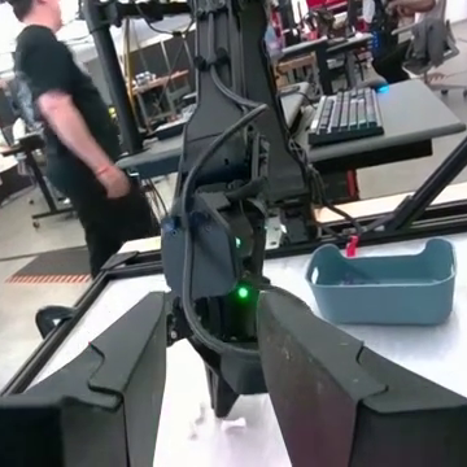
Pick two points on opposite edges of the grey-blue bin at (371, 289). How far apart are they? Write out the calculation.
Physical span ≈ 15.1 cm
Edges: (309, 282), (454, 282)
Span in the image = 454 - 309 = 145 px
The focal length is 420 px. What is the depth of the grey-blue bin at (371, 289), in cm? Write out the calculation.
Distance = focal length · physical span / span in the image = 420 · 15.1 / 145 = 43.7 cm
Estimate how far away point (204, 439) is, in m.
0.406
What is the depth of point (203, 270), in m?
0.317
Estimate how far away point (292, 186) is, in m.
0.612
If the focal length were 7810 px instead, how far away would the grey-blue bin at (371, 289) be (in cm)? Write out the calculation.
Distance = focal length · physical span / span in the image = 7810 · 15.1 / 145 = 813.3 cm
